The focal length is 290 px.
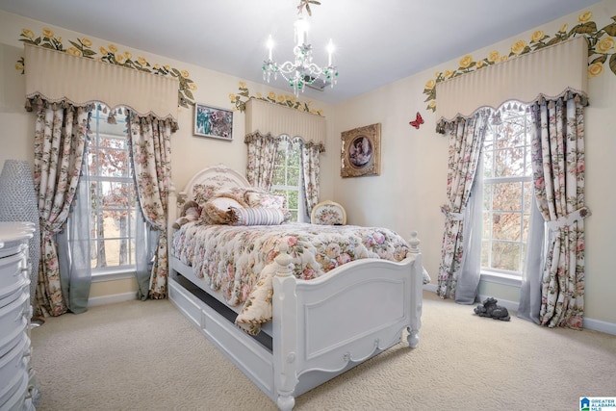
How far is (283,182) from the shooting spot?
4238 mm

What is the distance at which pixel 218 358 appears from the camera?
6.31 feet

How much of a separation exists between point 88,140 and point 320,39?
8.09 ft

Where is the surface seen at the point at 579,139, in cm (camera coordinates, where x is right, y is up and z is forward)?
(226, 55, 243)

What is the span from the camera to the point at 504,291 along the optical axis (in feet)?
9.58

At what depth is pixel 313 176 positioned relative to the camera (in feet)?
14.2

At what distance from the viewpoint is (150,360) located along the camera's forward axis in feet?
6.25

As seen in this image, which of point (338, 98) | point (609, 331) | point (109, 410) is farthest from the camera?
point (338, 98)

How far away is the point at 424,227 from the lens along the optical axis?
353cm

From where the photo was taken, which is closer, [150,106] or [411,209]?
[150,106]

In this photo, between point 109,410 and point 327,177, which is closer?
point 109,410

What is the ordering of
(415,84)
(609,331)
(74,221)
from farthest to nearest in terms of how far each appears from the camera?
(415,84), (74,221), (609,331)

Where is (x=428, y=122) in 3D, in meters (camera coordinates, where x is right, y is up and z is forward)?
(1.44, 0.99, 3.49)

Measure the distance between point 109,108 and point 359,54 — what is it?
2594 millimetres

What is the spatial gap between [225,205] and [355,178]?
226 centimetres

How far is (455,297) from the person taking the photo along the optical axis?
10.1 ft

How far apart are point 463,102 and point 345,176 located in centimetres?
189

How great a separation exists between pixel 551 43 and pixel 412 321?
2698mm

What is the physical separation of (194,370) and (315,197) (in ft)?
9.56

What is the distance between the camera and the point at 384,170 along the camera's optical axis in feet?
13.1

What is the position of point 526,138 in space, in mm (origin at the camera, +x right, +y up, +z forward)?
(2170, 671, 2906)

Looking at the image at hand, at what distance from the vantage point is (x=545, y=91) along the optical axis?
8.25 ft
